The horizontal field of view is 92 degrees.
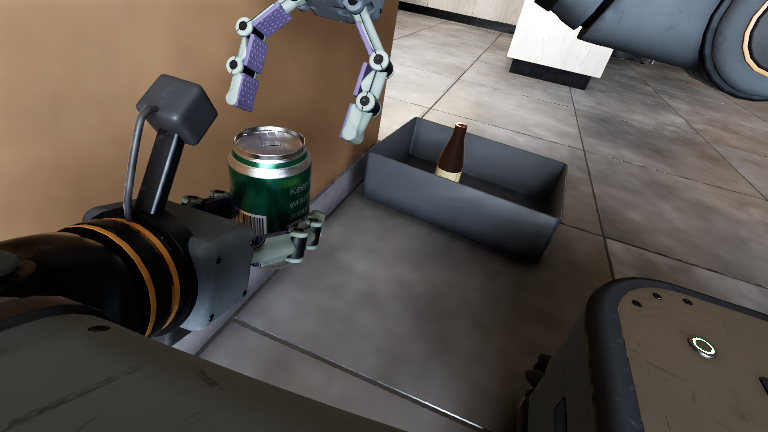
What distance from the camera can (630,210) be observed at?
1.040 m

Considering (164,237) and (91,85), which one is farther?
(91,85)

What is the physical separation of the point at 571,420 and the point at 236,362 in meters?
0.403

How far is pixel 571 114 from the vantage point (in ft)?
5.759

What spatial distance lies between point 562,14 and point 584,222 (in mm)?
772

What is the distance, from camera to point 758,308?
2.520 feet

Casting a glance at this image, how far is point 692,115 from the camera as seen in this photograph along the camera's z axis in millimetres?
2132

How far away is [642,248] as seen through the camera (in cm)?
89.0

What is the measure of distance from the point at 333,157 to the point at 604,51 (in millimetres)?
2036

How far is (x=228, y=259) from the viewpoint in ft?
0.656

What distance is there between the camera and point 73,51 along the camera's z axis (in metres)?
0.257

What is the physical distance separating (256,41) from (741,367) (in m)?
0.474

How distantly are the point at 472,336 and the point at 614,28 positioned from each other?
462 mm

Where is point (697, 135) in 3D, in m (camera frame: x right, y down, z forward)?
(1.513, -0.389, 1.796)

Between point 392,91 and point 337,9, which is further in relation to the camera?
point 392,91

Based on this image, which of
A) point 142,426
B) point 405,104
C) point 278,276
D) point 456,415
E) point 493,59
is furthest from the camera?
point 493,59

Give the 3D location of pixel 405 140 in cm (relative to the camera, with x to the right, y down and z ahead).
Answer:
(6.0, -20.9, 103.1)

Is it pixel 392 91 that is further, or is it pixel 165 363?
pixel 392 91

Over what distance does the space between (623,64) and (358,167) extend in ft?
11.828

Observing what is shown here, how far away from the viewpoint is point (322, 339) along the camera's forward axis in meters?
0.548

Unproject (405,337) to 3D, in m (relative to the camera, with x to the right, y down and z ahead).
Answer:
(0.033, 0.187, 0.574)

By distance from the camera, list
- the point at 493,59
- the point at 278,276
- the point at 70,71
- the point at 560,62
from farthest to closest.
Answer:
the point at 493,59
the point at 560,62
the point at 278,276
the point at 70,71

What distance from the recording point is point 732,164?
4.973ft
